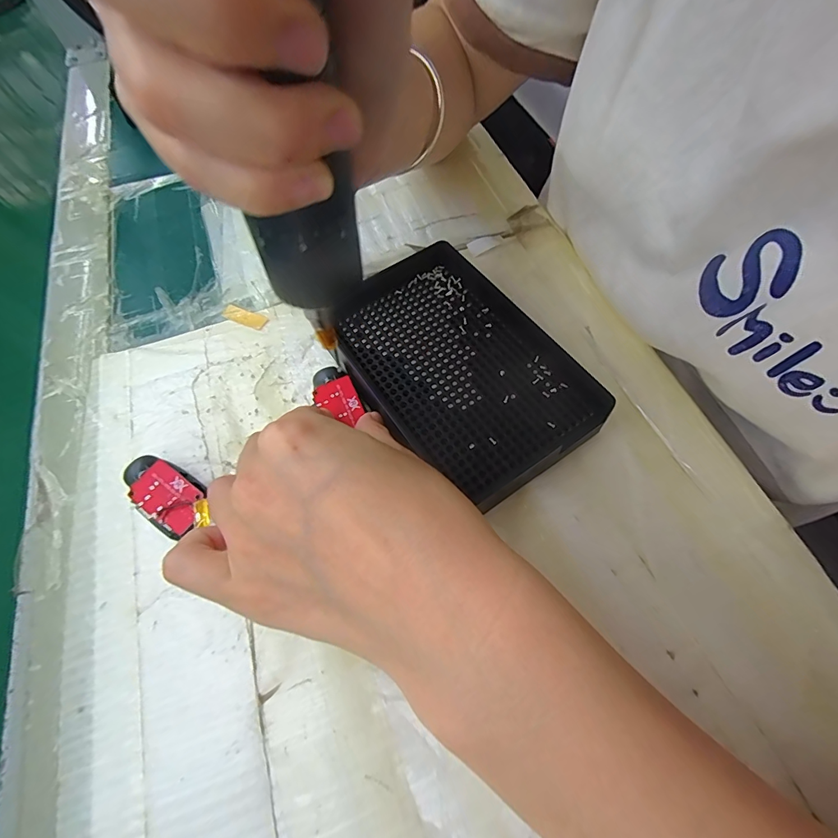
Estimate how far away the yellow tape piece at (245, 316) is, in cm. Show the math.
Edge pixels: (223, 310), (266, 324)
Actual span ≈ 2.8 cm
Span in the image = √((266 − 223)² + (324 − 310)²) = 45 px
Focal length ≈ 420 px
Distance from the camera = focal length × actual span / span in the image = 420 × 2.8 / 45 = 26.1 cm
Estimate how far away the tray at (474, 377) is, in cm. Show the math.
Edge pixels: (362, 284), (556, 464)
Actual span ≈ 14.4 cm
Span in the image = √((556 − 362)² + (464 − 284)²) = 265 px
Distance from the camera = focal length × actual span / span in the image = 420 × 14.4 / 265 = 22.8 cm
